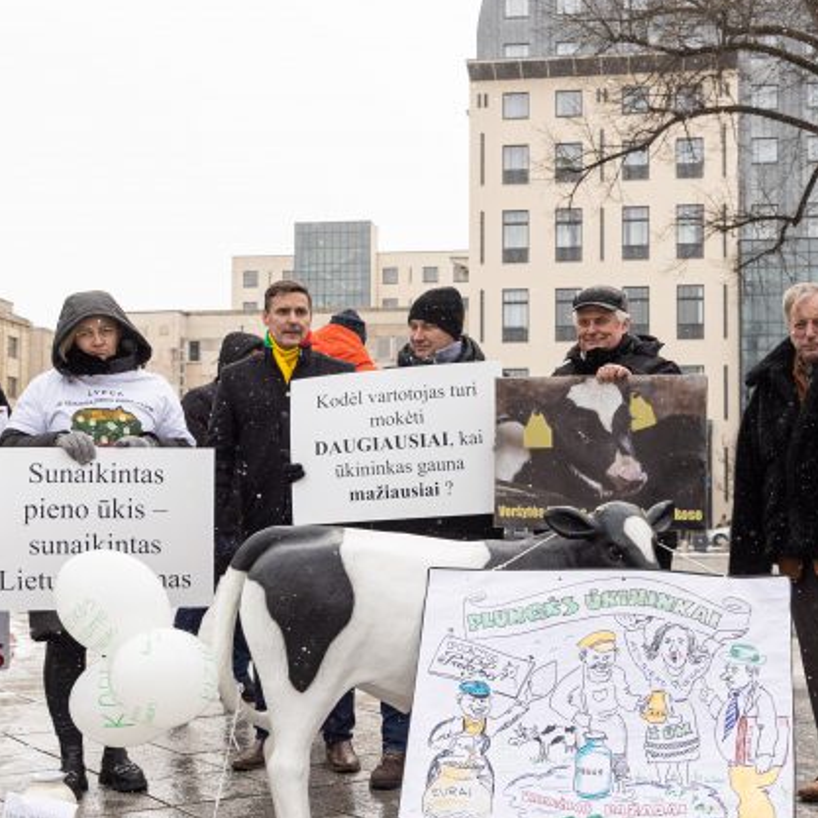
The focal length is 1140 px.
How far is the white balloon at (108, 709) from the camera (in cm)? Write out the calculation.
Edge pixels: (83, 671), (151, 742)
True size ≈ 28.6 cm
Size in the image = √((151 − 83)² + (742 − 671)²) = 98 px
Depth = focal length × true size / size in the image = 1140 × 28.6 / 98 = 332.7 cm
